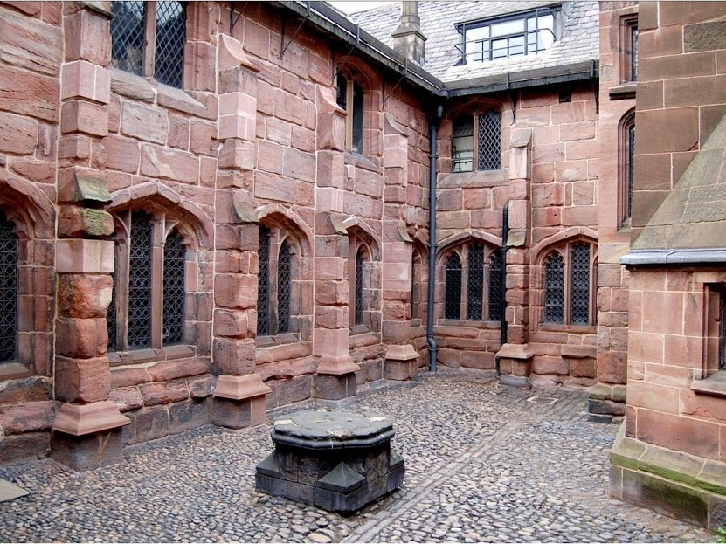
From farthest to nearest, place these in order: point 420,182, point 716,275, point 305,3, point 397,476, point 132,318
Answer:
point 420,182
point 305,3
point 132,318
point 397,476
point 716,275

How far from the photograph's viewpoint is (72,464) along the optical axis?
6523mm

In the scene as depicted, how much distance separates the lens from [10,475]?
20.3ft

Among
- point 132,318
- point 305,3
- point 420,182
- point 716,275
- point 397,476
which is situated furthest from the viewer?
point 420,182

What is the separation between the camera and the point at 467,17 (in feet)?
50.9

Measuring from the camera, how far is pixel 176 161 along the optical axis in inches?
320

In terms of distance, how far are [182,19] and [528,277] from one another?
7.80m

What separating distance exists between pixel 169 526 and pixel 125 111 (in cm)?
462

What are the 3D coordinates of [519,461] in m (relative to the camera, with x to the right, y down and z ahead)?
(1.76, 2.13, 7.27)

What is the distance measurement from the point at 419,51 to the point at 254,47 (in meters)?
6.84

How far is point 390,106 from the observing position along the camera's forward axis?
12.5 m

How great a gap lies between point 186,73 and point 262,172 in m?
1.62

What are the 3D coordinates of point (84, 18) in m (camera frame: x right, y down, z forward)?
(-2.81, -2.56, 6.65)

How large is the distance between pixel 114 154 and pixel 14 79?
1273 mm

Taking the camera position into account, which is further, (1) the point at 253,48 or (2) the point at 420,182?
(2) the point at 420,182

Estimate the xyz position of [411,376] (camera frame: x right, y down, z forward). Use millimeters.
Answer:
(960, 2055, 12746)

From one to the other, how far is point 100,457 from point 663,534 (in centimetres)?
531

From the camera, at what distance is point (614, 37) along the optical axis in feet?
31.9

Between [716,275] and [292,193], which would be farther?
[292,193]

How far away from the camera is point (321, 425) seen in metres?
5.96

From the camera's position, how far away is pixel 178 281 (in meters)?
8.56

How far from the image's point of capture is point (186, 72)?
8631mm
